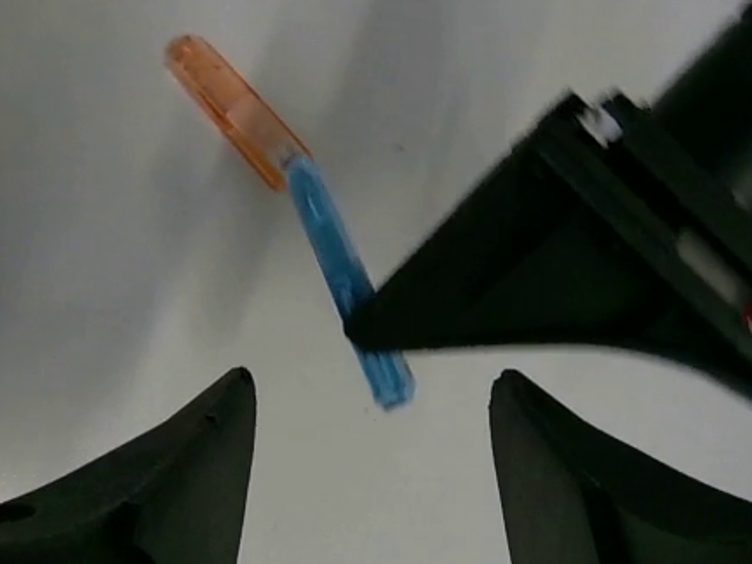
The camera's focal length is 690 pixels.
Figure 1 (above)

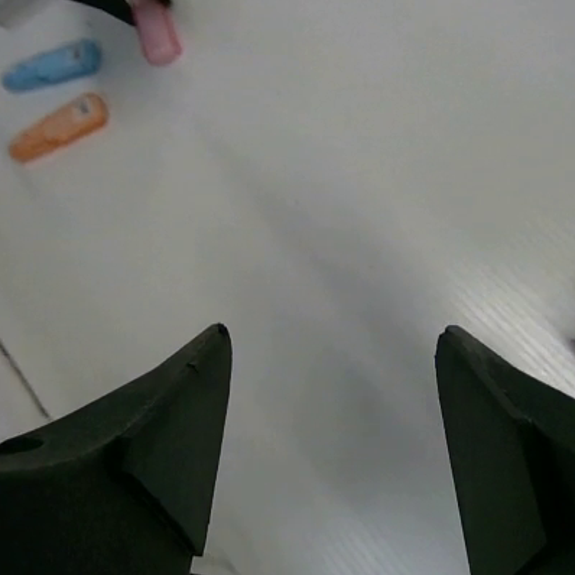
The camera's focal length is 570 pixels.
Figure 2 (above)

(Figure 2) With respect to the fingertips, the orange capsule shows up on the left side of the frame.
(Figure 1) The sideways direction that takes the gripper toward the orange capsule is left.
